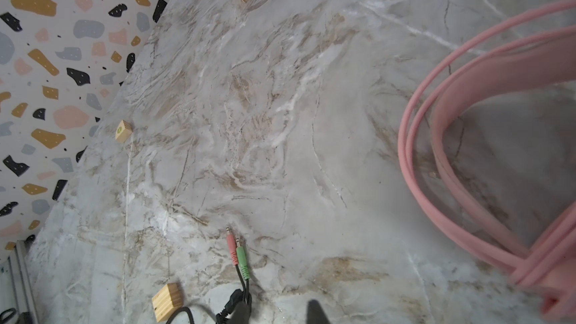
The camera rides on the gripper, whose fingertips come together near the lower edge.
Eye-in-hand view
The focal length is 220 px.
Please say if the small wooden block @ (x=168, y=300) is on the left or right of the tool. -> left
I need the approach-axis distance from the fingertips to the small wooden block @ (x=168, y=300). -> 12 cm
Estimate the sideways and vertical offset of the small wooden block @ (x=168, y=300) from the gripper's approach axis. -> 13 cm to the left, then 15 cm down
